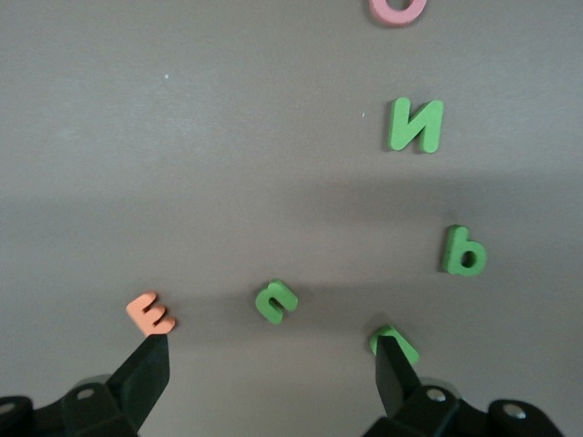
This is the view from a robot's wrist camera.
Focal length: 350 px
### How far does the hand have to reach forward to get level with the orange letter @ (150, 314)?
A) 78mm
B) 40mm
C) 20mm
A

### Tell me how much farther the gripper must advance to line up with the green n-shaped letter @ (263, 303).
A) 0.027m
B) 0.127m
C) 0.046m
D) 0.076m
D

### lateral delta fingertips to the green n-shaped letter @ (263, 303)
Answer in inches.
Left 0.4in

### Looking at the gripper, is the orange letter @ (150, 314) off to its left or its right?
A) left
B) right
A

